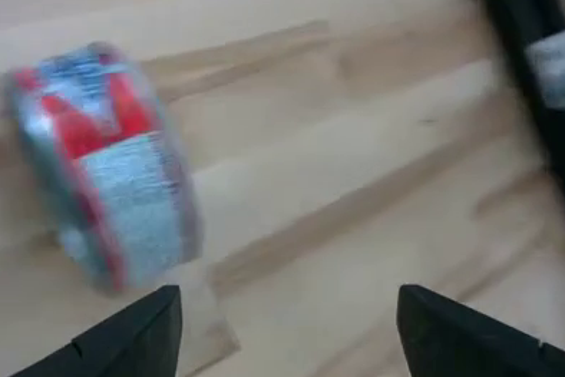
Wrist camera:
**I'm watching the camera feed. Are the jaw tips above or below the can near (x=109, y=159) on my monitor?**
below

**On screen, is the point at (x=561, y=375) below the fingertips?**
yes

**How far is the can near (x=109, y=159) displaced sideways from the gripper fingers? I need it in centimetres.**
left by 5.0 centimetres

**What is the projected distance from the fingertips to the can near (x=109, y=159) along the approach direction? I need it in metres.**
0.031 metres

